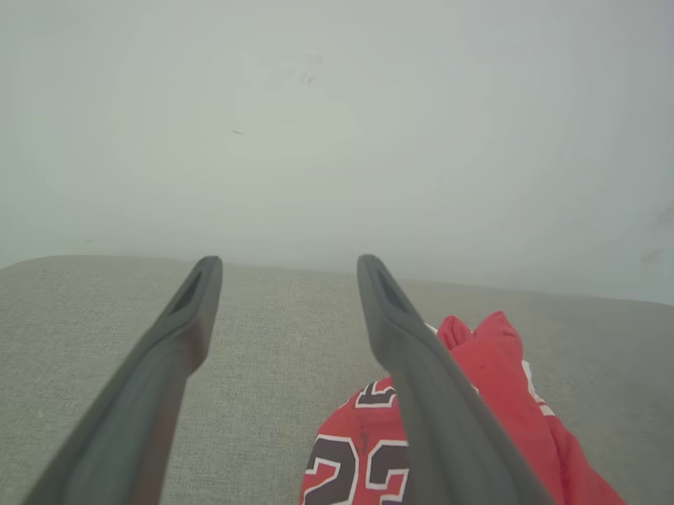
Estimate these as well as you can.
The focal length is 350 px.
The camera depth at pixel (293, 25) is 48 cm.
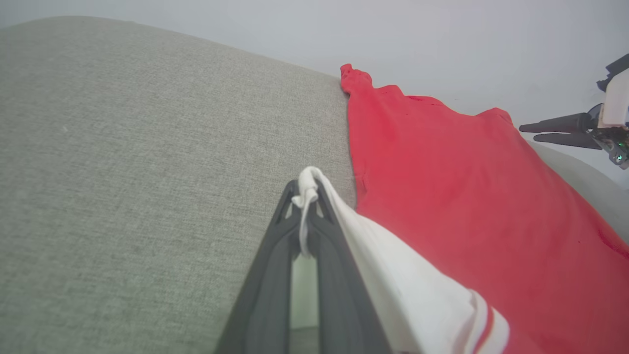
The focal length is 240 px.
The camera depth at pixel (206, 310) is 11 cm.
